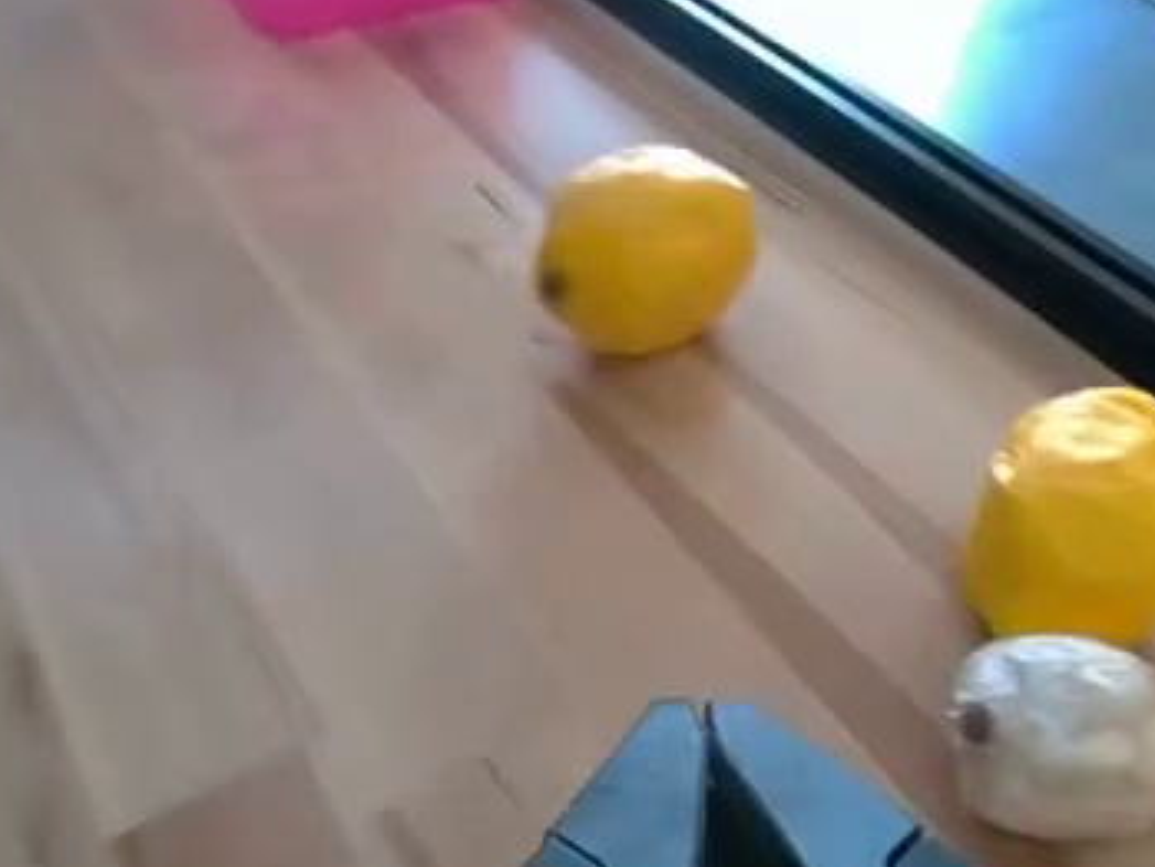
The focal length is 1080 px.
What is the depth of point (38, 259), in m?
0.313
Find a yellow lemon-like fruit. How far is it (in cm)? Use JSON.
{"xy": [1093, 531], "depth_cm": 20.6}
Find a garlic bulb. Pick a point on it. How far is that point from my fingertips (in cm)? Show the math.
Where the fingertips would meet: at (722, 747), depth ≈ 10.9 cm
Garlic bulb: at (1077, 746), depth ≈ 18.1 cm
Forward = object depth - fingertip depth = 18.1 - 10.9 = 7.2 cm
Right of the fingertips ≈ 6.7 cm
Down from the fingertips ≈ 1.2 cm
Total distance = √(forward² + right² + down²) = √(7.2² + 6.7² + 1.2²) = 9.9 cm
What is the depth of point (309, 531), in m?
0.249
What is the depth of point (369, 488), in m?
0.258
